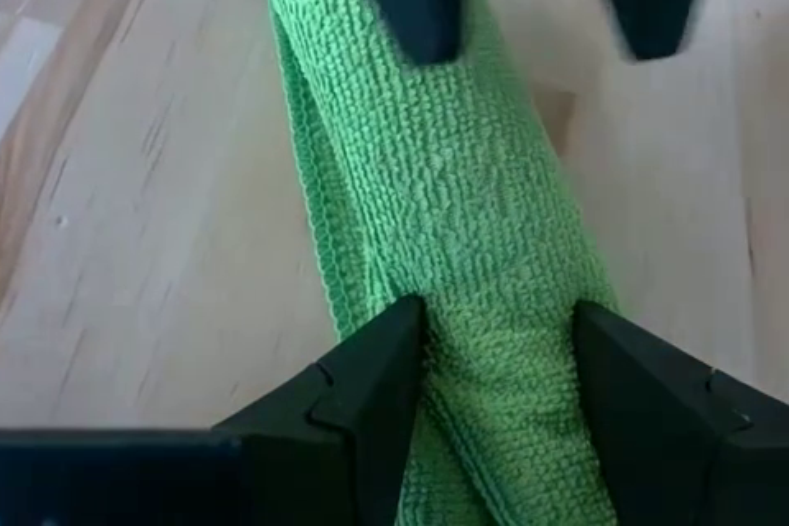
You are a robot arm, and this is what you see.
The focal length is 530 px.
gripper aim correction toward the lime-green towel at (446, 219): Left: 12 mm, up: 23 mm
